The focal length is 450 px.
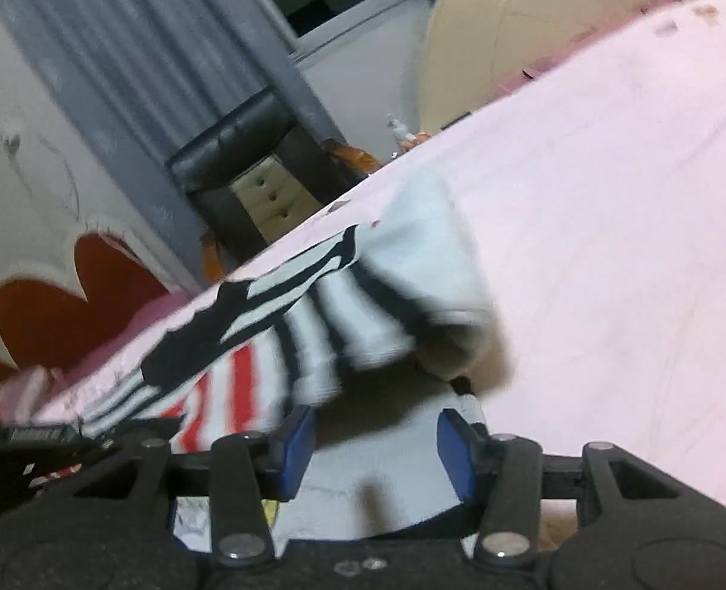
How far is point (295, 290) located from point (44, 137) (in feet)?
5.670

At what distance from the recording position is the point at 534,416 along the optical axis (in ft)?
0.599

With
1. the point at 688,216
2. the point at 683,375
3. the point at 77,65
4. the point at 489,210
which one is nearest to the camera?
the point at 683,375

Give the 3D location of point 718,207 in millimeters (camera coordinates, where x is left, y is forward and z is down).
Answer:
(-198, 191, -52)

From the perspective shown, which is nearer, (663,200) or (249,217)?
(663,200)

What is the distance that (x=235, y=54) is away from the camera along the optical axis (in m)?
1.337

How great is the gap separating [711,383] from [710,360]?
12 mm

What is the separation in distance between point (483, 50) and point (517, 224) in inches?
58.81

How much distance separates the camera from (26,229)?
1.537m

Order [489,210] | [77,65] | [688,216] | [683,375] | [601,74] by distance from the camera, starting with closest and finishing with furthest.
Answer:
[683,375] < [688,216] < [489,210] < [601,74] < [77,65]

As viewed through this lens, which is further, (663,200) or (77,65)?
(77,65)

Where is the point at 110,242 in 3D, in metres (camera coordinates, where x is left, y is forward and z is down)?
(1.035, 1.627, -0.226)

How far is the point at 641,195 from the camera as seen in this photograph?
0.233m

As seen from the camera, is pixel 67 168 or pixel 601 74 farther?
pixel 67 168

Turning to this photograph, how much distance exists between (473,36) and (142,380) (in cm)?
157.4

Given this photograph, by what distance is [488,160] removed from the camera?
14.33 inches

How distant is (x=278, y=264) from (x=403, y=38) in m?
1.435

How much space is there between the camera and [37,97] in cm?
131.4

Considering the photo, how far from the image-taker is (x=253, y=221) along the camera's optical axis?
1.391 meters

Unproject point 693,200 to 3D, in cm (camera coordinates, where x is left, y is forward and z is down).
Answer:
(-19.1, 20.5, -5.8)

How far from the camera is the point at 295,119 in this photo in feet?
4.491

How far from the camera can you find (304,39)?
1.466 metres

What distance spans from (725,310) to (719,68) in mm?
286
